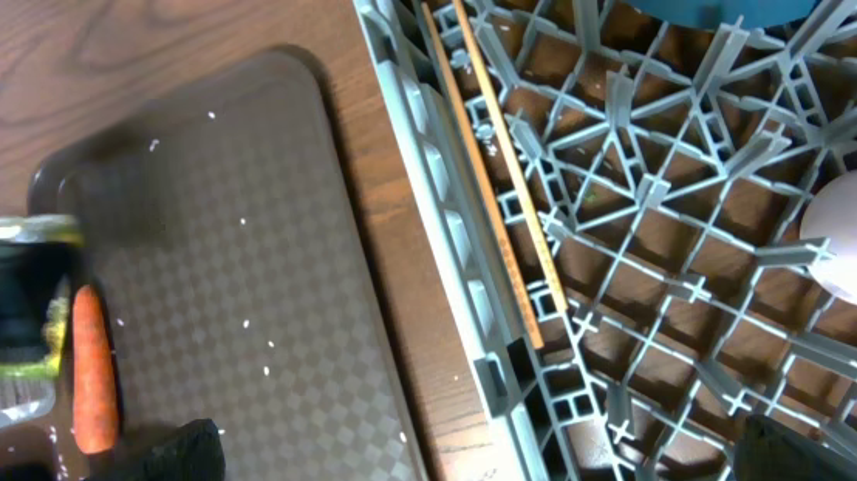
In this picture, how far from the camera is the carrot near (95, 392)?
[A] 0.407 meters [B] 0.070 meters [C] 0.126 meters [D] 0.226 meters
A
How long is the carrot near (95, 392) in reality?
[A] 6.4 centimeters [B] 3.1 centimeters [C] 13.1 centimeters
C
